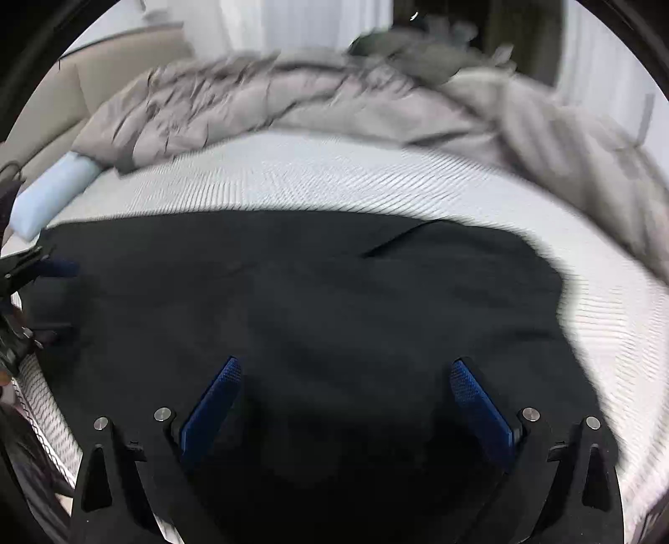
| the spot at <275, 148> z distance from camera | 46cm |
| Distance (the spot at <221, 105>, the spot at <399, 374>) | 74cm |
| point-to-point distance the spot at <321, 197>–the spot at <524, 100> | 48cm |
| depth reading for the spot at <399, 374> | 14cm |
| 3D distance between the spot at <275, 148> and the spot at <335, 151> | 13cm |
